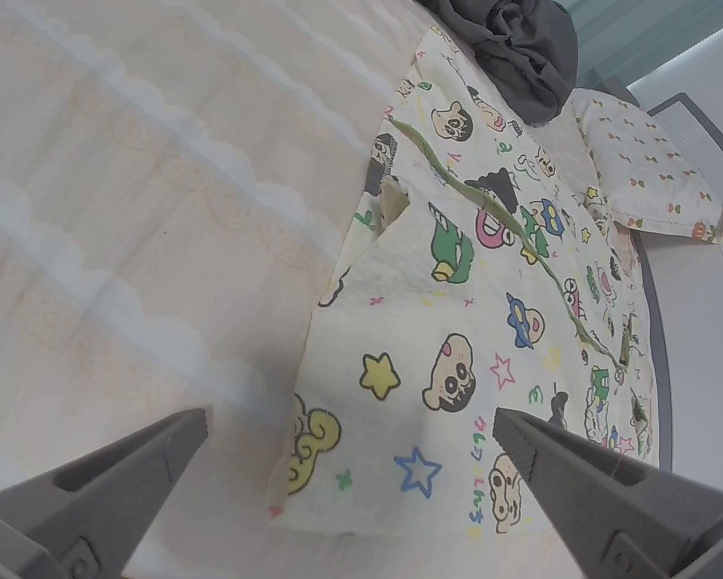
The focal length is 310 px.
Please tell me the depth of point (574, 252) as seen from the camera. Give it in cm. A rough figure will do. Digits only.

32

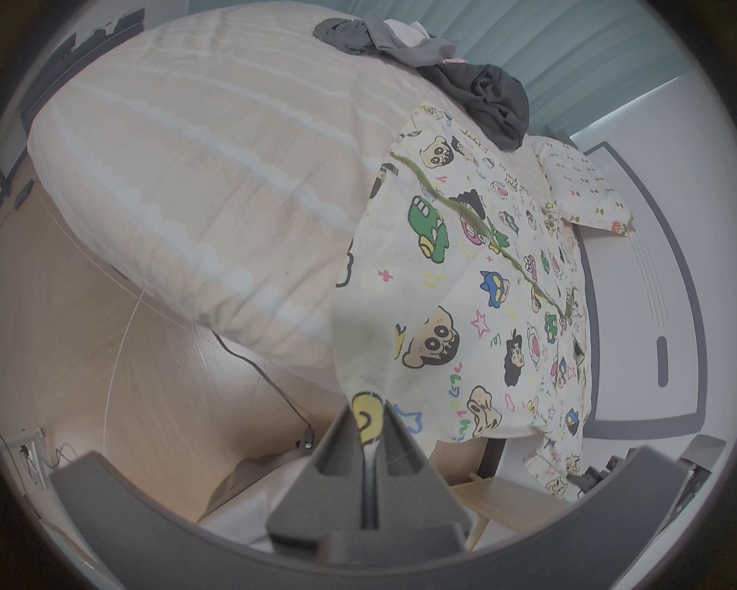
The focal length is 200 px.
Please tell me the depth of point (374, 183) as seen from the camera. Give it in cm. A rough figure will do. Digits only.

16

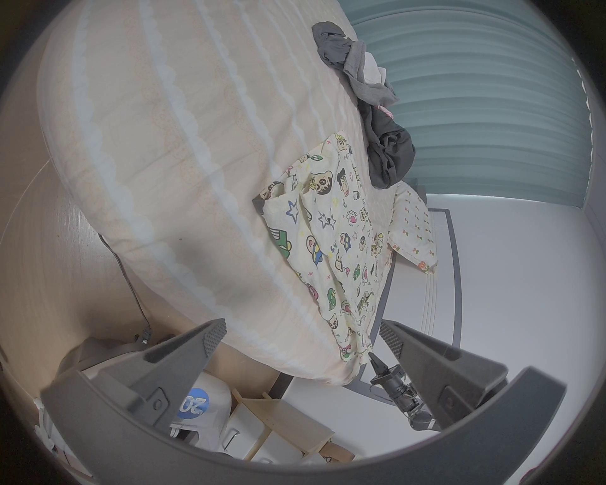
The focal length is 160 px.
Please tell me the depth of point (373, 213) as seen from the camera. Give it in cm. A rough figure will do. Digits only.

56

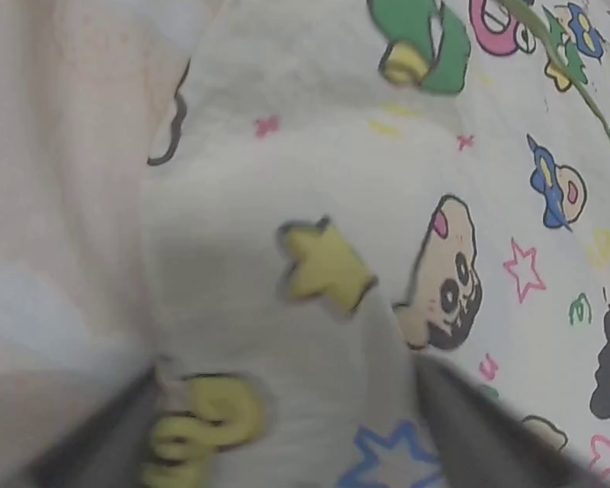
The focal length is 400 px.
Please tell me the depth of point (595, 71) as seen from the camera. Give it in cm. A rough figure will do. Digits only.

21

